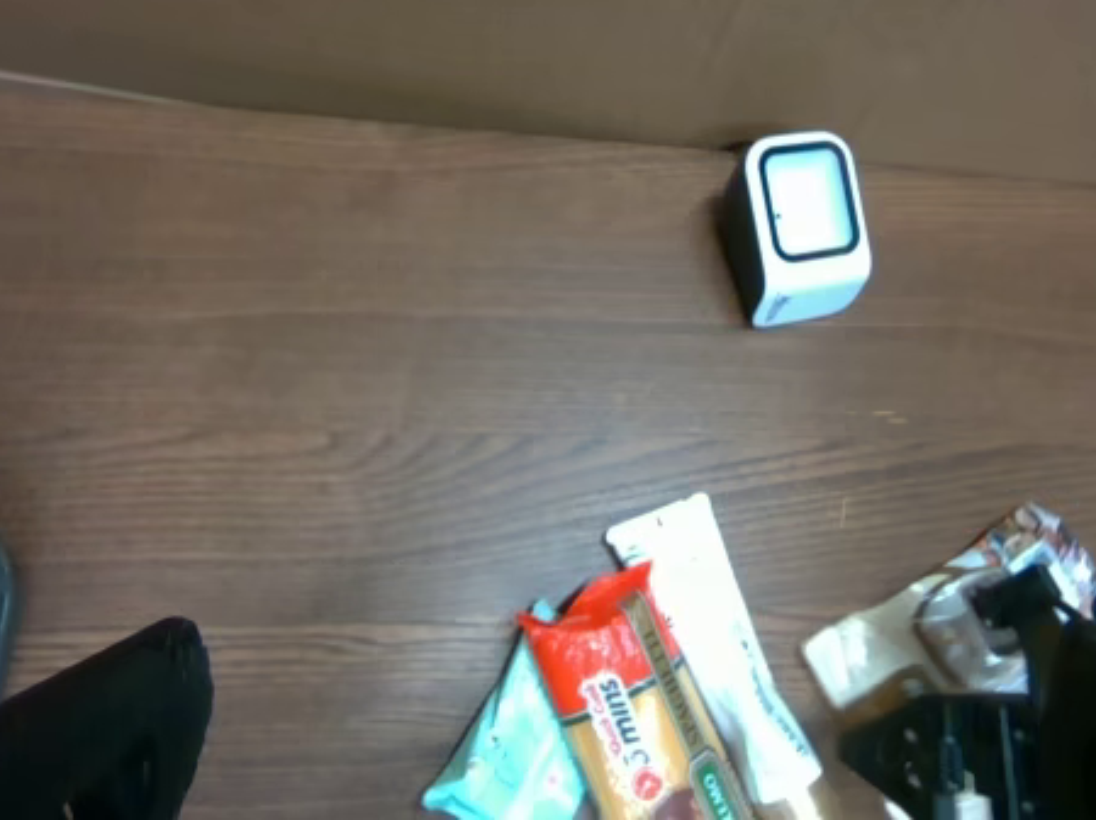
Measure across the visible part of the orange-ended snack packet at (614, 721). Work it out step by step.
True size ~ 8.1 cm
Edges: (567, 741), (696, 688)
Size in pixels = sqrt((696 - 567)**2 + (741 - 688)**2) = 139 px
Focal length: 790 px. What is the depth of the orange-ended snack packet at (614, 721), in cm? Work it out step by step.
Depth = focal length * true size / size in pixels = 790 * 8.1 / 139 = 46.0 cm
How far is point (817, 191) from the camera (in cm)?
57.7
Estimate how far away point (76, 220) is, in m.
0.542
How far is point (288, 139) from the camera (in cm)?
59.7
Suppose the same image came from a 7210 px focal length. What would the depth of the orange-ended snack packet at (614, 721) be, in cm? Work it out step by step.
Depth = focal length * true size / size in pixels = 7210 * 8.1 / 139 = 420.2 cm
